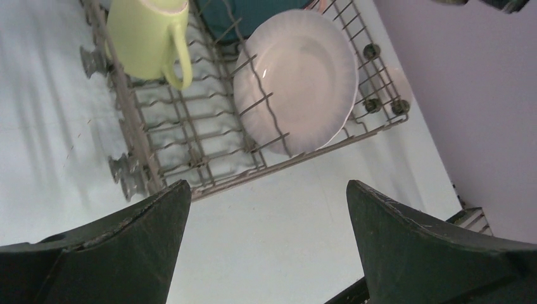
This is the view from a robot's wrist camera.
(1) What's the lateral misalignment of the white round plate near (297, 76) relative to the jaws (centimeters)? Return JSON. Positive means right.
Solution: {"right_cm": 3.9}
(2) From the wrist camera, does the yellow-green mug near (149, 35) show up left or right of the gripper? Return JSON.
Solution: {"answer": "left"}
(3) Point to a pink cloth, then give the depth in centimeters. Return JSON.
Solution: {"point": null, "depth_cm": null}
